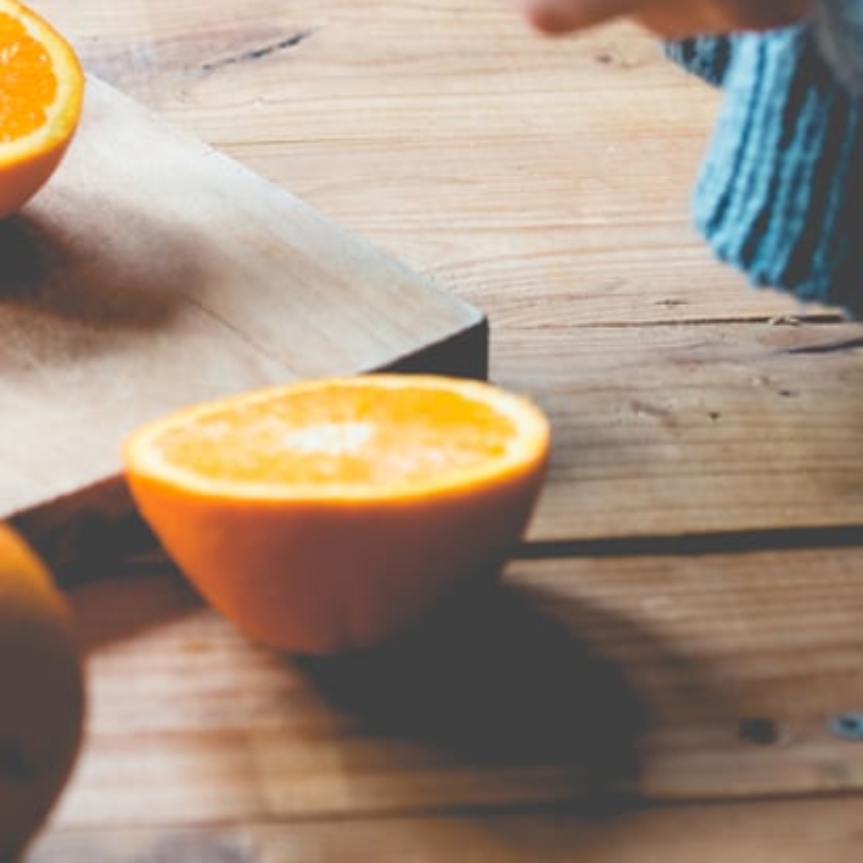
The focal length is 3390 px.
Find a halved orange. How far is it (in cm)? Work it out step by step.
Location: (341, 502)
Endpoints: (150, 521), (538, 477)
Size in pixels = √((538 − 150)² + (521 − 477)²) = 390 px
Actual size ≈ 7.4 cm
Depth = focal length × actual size ÷ size in pixels = 3390 × 7.4 ÷ 390 = 64.3 cm
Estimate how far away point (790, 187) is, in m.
0.671
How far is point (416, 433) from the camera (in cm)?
66.1
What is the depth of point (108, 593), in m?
0.683
